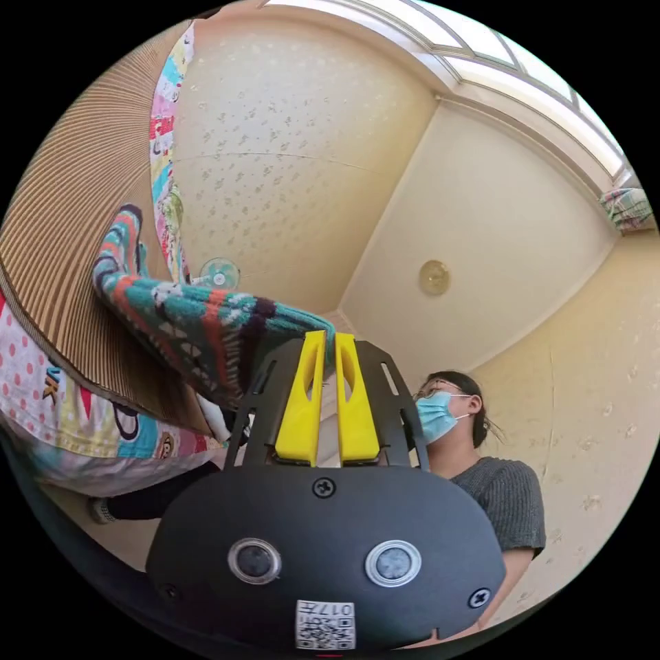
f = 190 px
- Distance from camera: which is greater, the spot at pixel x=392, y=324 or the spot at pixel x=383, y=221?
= spot at pixel x=392, y=324
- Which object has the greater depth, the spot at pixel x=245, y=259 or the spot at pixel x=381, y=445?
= spot at pixel x=245, y=259
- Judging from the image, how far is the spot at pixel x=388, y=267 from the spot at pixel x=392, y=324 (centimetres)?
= 88
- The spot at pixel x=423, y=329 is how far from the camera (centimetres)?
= 259
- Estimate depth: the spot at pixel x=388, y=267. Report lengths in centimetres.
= 274
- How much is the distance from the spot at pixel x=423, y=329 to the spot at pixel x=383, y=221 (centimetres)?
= 167
